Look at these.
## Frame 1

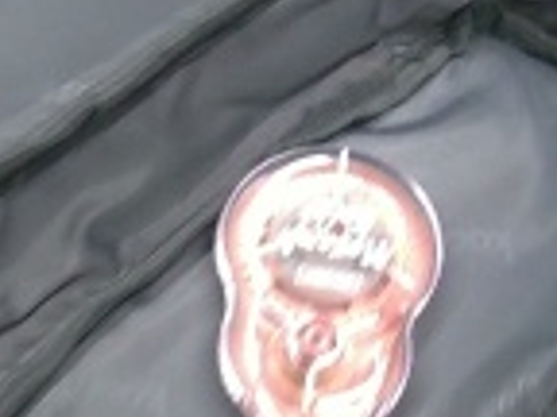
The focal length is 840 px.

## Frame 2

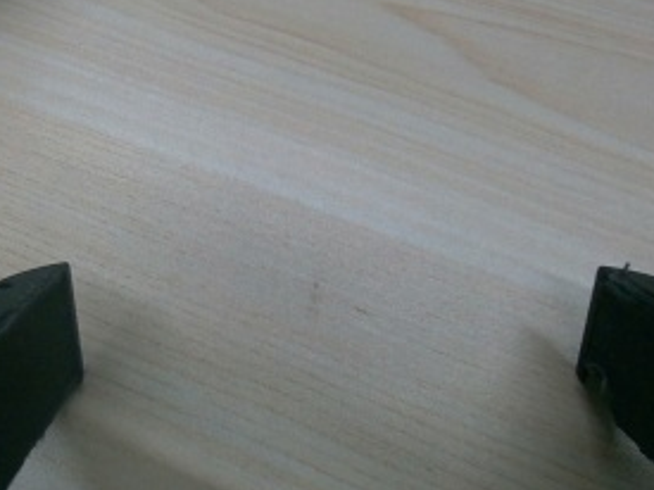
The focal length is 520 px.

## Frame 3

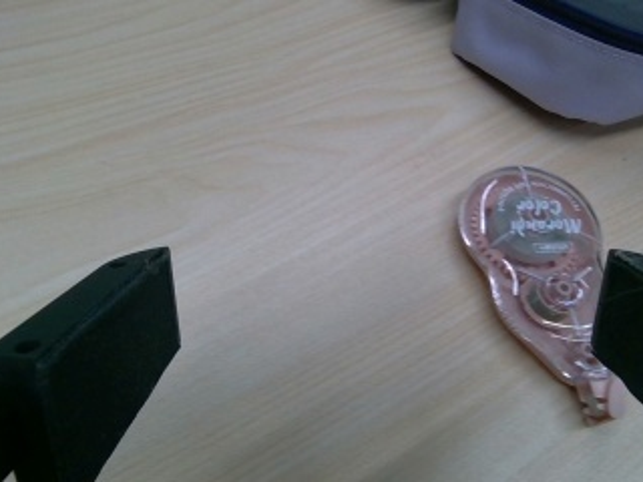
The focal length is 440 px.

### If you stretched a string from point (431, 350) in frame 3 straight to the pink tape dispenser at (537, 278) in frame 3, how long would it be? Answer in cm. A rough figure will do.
4

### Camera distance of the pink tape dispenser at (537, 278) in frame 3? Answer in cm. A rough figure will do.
14

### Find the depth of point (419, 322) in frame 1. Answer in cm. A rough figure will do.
20

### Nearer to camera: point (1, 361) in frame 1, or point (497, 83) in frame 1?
point (1, 361) in frame 1

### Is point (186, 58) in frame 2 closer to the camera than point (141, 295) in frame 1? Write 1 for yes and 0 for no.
1

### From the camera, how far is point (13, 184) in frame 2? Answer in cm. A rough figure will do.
11

